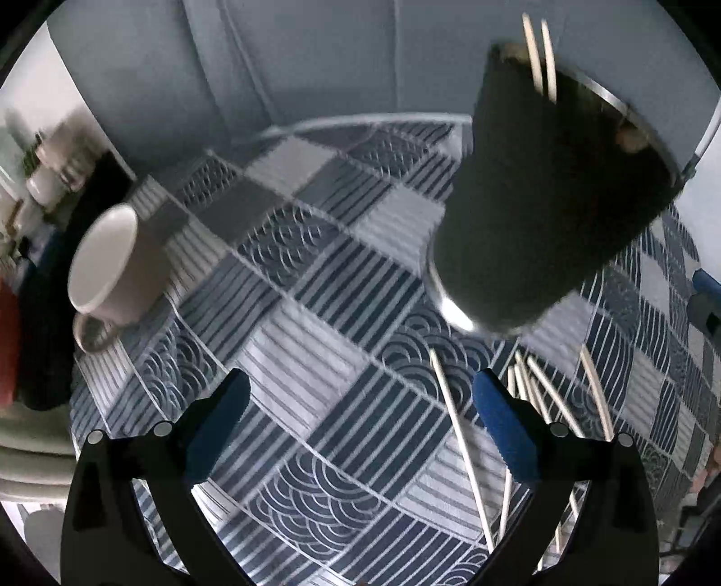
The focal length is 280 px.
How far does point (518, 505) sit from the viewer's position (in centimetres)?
13.8

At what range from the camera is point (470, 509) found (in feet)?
0.47

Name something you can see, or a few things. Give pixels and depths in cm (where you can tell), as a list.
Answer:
- white mug [113, 266]
- dark holder [545, 203]: 8.5 cm
- desk [316, 325]: 20.2 cm

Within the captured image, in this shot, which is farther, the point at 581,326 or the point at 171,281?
the point at 171,281

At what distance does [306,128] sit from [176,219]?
0.19 meters

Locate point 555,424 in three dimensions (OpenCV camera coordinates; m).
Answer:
(0.064, 0.042, 0.067)

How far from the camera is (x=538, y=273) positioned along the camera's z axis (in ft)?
0.38

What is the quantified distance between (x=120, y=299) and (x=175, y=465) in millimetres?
180

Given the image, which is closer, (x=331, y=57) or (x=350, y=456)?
(x=350, y=456)

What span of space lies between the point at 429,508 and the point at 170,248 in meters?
0.33

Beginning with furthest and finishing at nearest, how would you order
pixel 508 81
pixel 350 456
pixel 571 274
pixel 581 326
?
pixel 581 326, pixel 350 456, pixel 571 274, pixel 508 81

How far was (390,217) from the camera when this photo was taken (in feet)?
0.78

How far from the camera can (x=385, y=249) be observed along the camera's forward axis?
22.6cm

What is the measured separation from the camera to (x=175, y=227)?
247 millimetres

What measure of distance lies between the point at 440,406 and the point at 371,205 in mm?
178

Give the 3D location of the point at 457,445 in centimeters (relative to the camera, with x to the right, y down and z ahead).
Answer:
(6.8, 10.4, 16.4)

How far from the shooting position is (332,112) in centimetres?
28.7

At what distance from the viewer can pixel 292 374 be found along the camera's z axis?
0.19 meters
